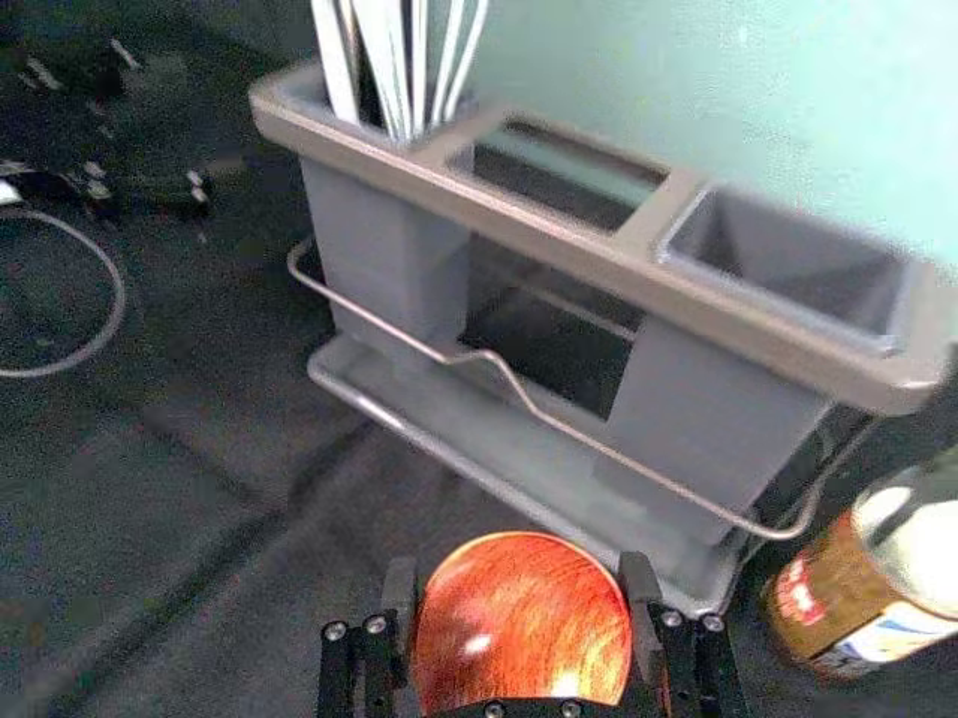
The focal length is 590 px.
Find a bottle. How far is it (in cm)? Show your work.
Position in the image: (865, 597)
Endpoints: (851, 508), (915, 650)
Apparent span = √((915 − 851)² + (650 − 508)²) = 156 px
Actual span ≈ 4.9 cm
Distance = focal length × actual span / apparent span = 590 × 4.9 / 156 = 18.5 cm
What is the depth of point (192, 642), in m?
0.245
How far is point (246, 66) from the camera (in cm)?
57.6
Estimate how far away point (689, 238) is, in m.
0.180
